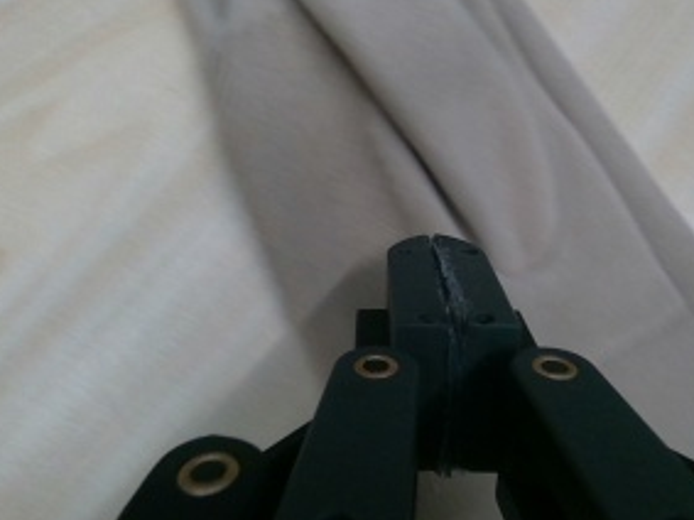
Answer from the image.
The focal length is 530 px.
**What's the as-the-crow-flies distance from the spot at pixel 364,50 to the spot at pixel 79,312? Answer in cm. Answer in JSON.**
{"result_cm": 8.7}

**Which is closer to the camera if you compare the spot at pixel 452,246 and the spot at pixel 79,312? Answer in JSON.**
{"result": "spot at pixel 452,246"}

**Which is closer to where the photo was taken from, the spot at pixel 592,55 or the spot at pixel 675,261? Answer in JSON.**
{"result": "spot at pixel 675,261"}

